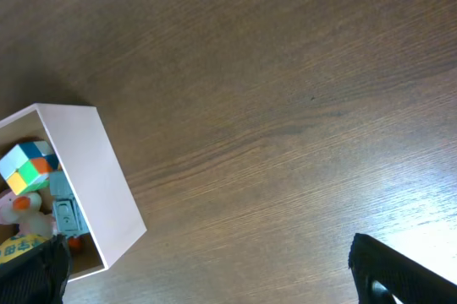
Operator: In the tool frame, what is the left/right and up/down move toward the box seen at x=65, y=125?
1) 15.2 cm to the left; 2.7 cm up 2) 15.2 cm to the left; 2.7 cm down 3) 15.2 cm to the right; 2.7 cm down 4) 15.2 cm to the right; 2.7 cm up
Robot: 2
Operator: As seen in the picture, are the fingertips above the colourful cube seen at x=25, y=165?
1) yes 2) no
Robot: 2
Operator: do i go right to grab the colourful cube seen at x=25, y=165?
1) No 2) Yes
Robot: 1
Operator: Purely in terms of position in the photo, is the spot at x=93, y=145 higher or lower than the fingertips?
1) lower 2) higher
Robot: 2
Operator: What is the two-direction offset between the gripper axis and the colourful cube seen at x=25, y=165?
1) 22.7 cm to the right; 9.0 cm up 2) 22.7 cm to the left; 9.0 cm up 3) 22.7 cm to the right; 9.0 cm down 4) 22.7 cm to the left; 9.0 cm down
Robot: 4
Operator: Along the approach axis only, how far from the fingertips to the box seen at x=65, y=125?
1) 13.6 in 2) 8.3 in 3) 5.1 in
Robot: 2
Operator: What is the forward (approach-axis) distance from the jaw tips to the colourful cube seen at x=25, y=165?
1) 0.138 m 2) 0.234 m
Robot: 2
